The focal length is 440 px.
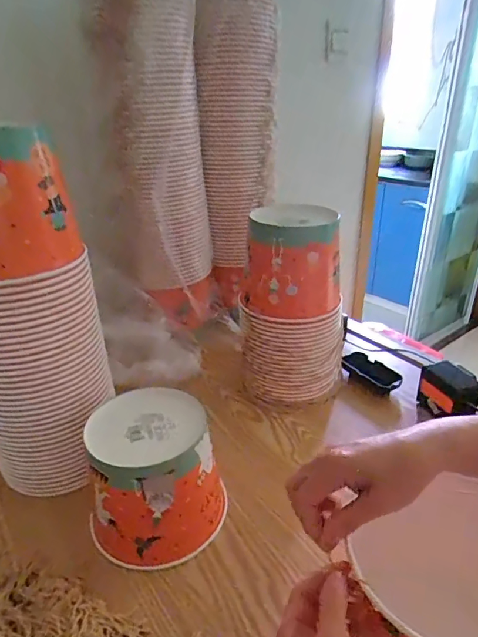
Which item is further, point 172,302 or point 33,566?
point 172,302

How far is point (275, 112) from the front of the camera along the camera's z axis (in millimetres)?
840

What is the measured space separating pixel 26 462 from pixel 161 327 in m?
0.327

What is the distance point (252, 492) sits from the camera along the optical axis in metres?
0.548

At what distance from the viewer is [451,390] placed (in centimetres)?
63.1

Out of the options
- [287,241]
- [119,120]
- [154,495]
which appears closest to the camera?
[154,495]

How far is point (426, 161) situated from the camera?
8.417 ft

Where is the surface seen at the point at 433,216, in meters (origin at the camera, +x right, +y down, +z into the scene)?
(0.890, -0.466, 2.015)

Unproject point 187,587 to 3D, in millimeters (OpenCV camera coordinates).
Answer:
(-53, 278, 434)

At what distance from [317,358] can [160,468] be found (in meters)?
0.333

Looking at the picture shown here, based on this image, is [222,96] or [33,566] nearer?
[33,566]

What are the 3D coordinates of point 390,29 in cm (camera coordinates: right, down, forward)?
(49.6, -94.6, 147.3)

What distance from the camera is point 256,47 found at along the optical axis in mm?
757

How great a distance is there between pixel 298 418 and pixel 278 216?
0.311 m

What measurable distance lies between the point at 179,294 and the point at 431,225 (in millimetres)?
1648

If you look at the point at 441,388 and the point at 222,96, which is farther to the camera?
the point at 222,96

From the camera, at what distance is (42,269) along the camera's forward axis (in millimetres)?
442

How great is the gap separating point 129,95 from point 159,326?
14.49 inches

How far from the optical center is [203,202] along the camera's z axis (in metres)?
0.816

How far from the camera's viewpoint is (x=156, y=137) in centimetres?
70.0

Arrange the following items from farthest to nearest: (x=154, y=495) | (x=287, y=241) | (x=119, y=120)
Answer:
1. (x=119, y=120)
2. (x=287, y=241)
3. (x=154, y=495)

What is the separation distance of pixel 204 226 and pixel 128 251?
0.158 meters

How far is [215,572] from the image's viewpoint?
0.450m
